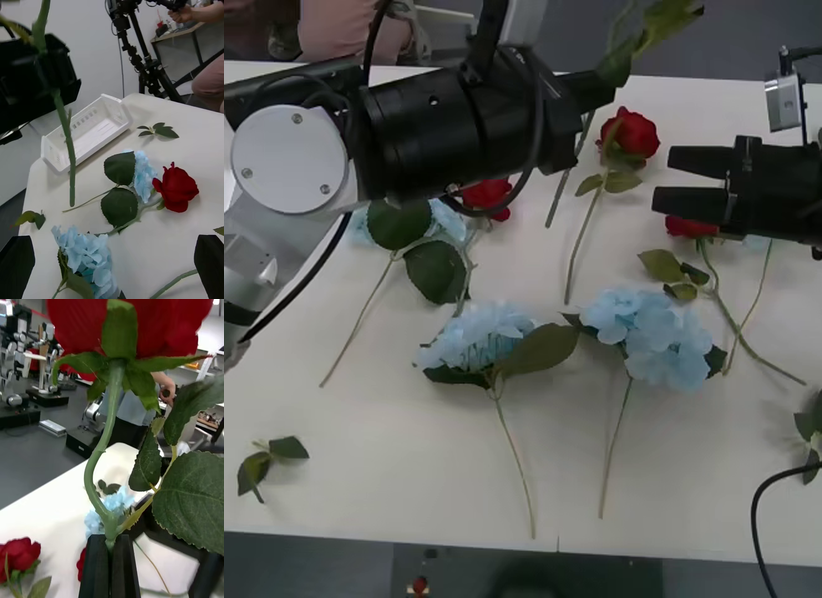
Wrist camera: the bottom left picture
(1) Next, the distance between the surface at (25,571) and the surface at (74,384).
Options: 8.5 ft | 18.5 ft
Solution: 18.5 ft
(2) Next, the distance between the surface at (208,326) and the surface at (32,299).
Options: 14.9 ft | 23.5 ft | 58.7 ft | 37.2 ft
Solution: 14.9 ft
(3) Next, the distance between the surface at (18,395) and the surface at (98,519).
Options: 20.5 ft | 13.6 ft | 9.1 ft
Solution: 9.1 ft
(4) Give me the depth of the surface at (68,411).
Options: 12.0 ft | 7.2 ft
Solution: 12.0 ft
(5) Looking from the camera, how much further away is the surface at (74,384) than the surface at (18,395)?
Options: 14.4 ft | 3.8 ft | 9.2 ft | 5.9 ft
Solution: 9.2 ft
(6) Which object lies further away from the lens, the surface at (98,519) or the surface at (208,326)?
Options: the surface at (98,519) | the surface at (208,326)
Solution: the surface at (208,326)
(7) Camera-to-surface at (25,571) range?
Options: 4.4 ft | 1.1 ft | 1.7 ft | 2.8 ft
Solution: 1.1 ft
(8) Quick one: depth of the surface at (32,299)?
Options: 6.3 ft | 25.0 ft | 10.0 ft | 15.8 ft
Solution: 15.8 ft
